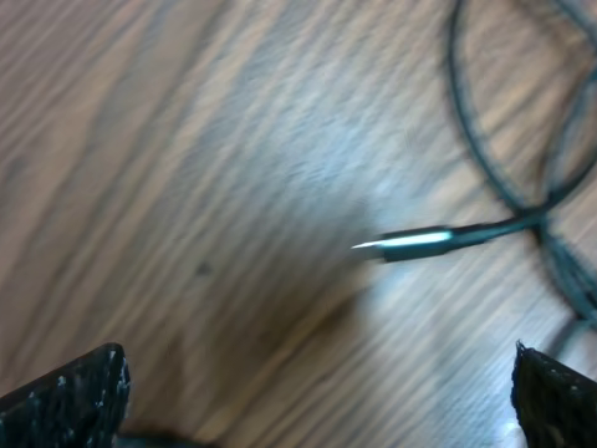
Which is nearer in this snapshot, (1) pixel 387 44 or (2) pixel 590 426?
(2) pixel 590 426

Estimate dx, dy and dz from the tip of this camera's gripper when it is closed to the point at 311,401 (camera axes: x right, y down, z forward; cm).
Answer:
(-0.1, 3.1, 5.1)

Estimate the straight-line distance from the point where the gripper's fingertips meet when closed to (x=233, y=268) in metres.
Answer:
0.06

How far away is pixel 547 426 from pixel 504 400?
2.86 inches

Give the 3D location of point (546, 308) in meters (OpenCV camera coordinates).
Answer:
(0.092, 0.031, 0.143)

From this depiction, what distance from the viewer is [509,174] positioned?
0.14 m

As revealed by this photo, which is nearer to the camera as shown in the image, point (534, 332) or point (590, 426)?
point (590, 426)

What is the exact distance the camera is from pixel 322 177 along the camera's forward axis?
14.9 centimetres

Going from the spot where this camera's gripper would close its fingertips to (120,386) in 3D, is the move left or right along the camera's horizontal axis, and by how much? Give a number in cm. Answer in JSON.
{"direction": "left", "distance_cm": 4.7}

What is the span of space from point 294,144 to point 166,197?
0.166 feet

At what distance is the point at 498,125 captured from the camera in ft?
0.48

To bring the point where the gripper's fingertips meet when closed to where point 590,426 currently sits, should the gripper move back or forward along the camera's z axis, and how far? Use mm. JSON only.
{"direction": "back", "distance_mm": 29}

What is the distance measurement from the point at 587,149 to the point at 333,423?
13.9cm

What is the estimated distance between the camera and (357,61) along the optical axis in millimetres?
149

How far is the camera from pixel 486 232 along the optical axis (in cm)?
14.0

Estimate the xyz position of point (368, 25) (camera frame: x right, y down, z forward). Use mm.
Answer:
(26, -74, 149)

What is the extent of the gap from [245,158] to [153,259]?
0.05 meters

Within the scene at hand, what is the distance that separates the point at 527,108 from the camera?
14.5cm

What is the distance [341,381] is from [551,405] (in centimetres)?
8.0

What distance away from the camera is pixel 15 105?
0.16 metres

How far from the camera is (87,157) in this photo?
153 mm

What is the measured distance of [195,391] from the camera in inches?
5.86

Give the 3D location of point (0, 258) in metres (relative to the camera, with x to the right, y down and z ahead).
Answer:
(-0.108, 0.012, 0.154)
